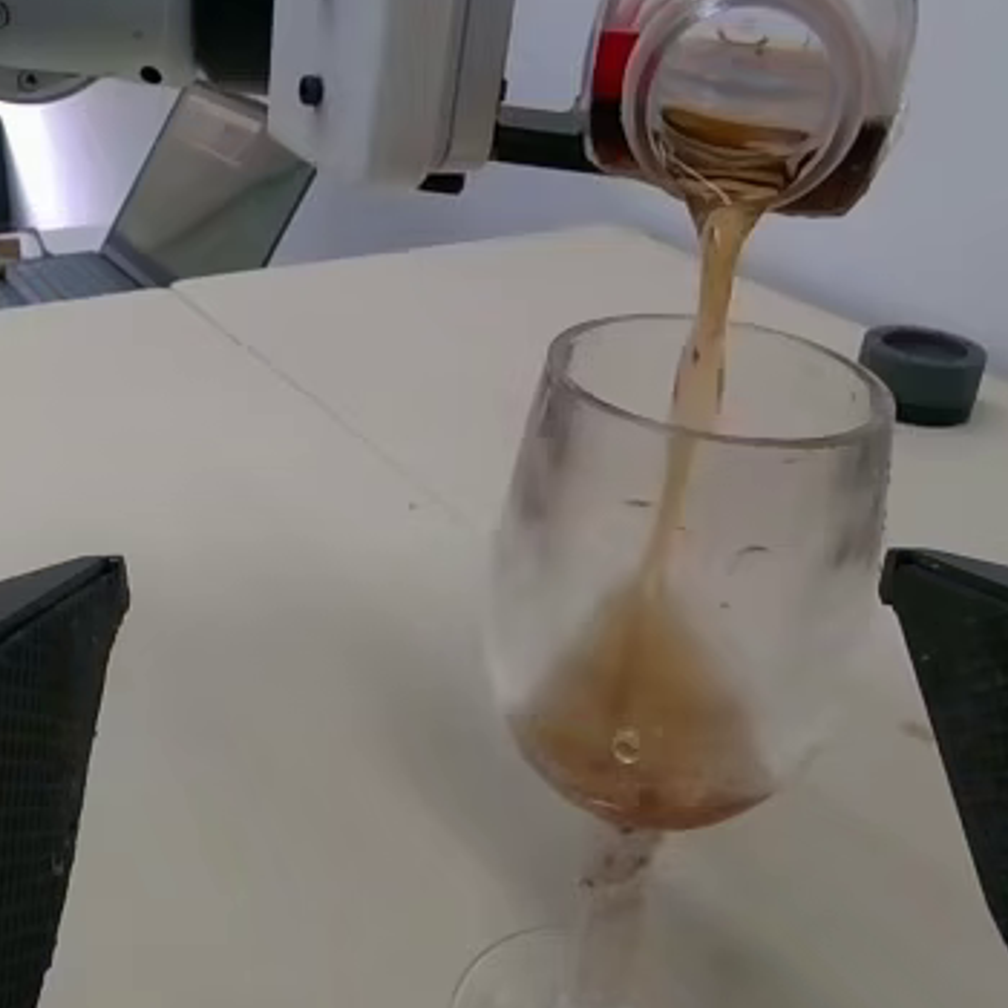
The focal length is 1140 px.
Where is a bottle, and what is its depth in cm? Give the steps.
Pixel: (744, 82)
Opposite edges: (592, 50), (899, 101)
Size in the image = sqrt((899 - 592)**2 + (101 - 50)**2) = 311 px
True size ~ 5.0 cm
Distance = focal length * true size / size in the image = 1140 * 5.0 / 311 = 18.3 cm
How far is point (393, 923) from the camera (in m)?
0.292
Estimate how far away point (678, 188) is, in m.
0.196
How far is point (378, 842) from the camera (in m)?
0.317
